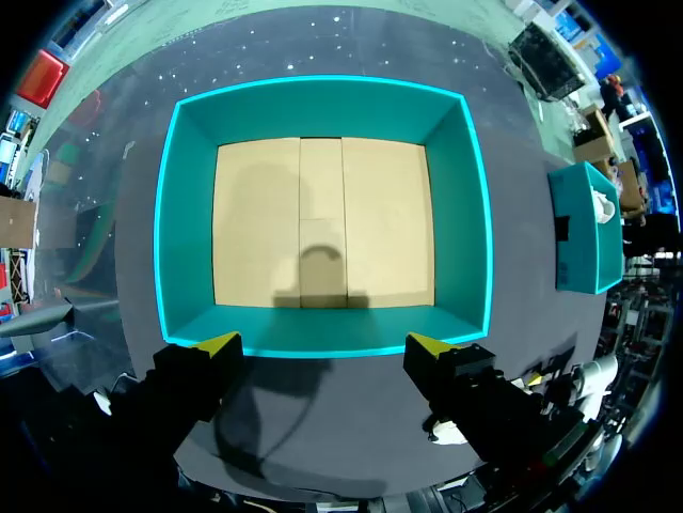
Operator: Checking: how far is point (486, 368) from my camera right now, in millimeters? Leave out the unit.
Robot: 61
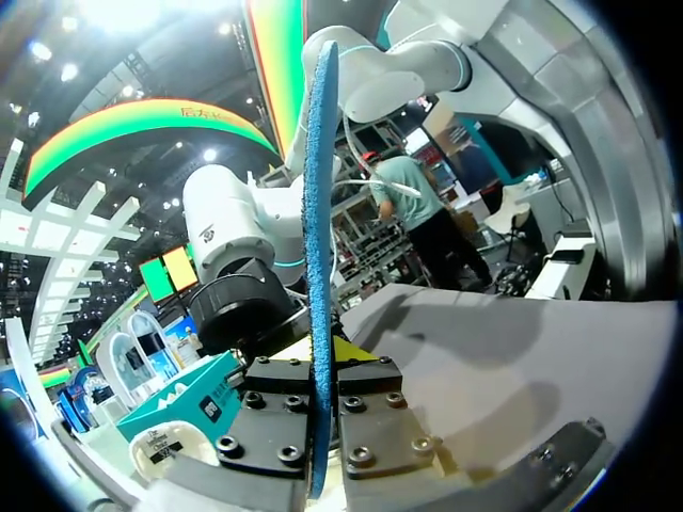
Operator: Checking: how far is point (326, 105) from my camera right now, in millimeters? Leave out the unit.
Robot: 68
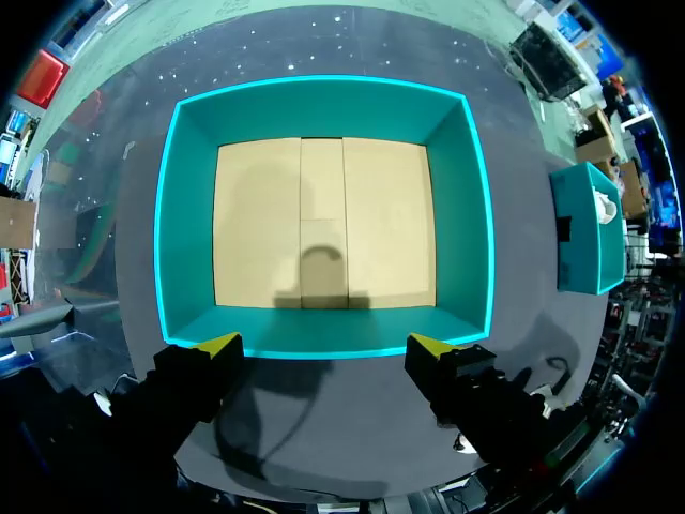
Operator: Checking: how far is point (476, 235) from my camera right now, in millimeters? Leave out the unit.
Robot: 227
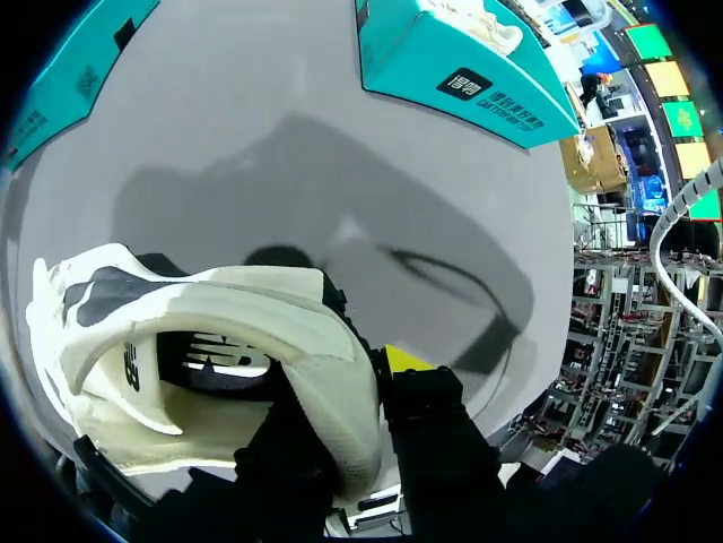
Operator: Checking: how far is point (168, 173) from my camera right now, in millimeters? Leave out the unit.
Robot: 168
